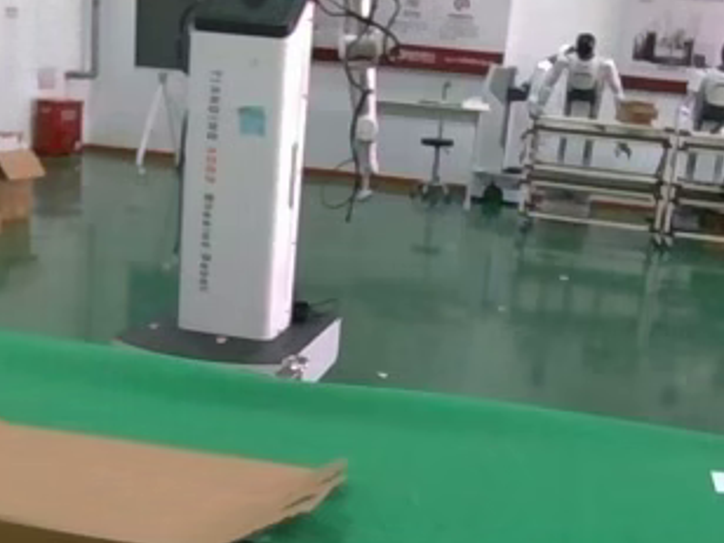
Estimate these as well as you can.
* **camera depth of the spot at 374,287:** 445 cm
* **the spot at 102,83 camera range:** 726 cm
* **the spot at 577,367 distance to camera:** 357 cm
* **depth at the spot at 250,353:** 258 cm
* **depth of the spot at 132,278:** 432 cm
